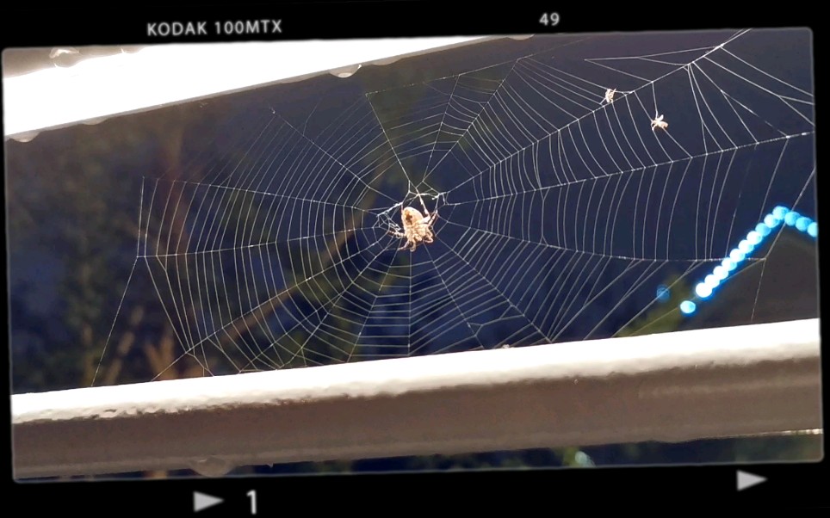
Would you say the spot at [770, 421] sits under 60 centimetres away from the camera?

yep

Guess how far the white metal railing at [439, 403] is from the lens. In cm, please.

roughly 38.5 centimetres

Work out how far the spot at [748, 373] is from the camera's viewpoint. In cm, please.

roughly 37.2 centimetres

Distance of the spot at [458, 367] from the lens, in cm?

roughly 38.5 centimetres

